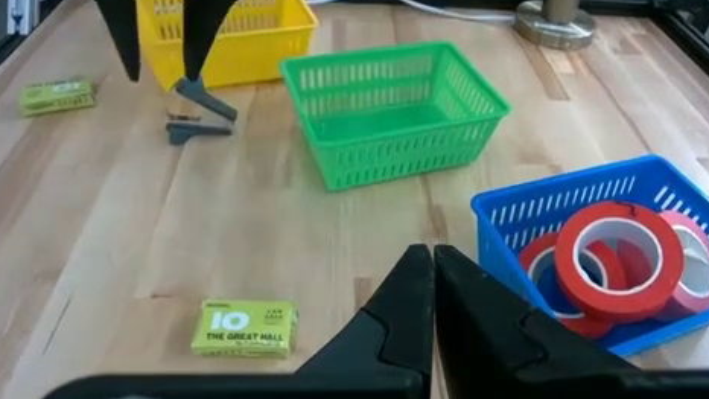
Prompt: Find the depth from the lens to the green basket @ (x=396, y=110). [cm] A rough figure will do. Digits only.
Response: 45

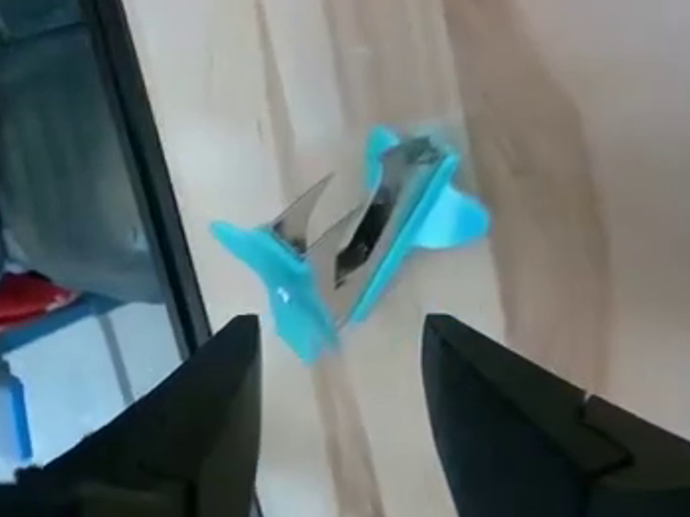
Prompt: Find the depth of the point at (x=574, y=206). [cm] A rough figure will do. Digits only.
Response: 12

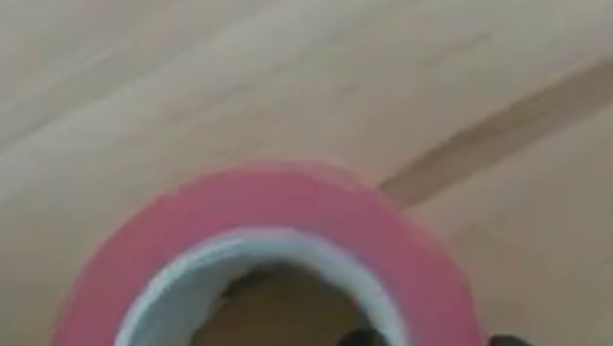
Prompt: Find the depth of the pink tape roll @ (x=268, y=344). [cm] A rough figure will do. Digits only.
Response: 13

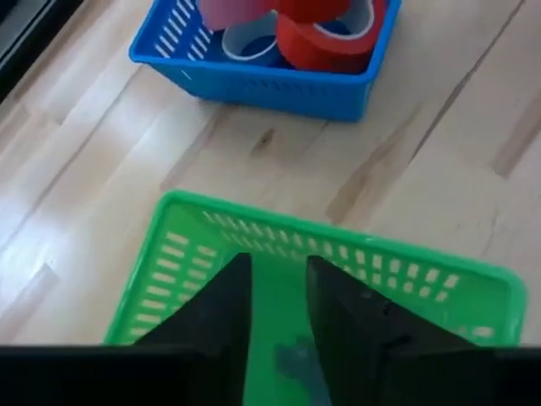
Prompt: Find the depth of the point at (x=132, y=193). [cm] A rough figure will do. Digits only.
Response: 26

